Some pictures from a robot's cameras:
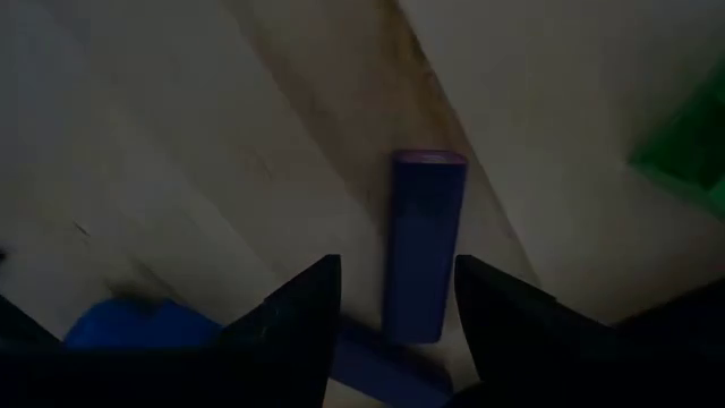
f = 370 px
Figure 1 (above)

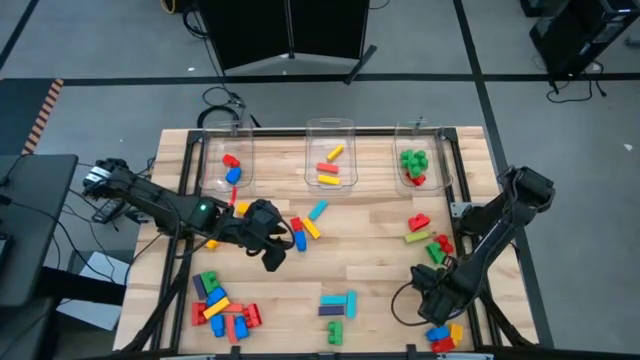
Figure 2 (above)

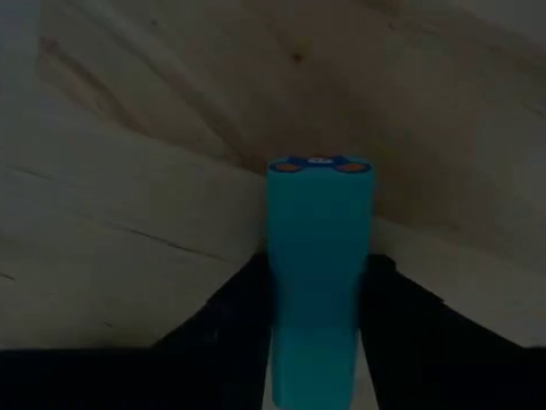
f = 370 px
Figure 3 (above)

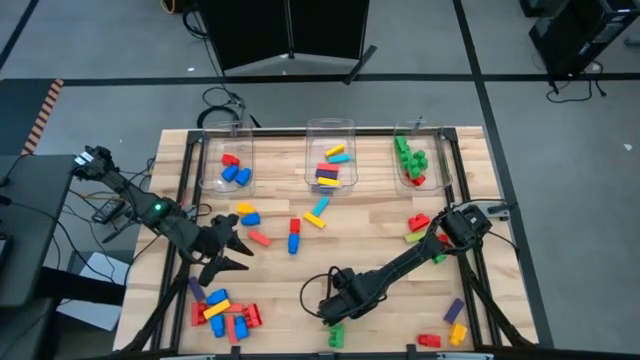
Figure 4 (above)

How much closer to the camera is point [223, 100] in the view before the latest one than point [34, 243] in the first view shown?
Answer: 0.07 metres
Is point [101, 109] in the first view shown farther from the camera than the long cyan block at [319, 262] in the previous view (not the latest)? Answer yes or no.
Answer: yes
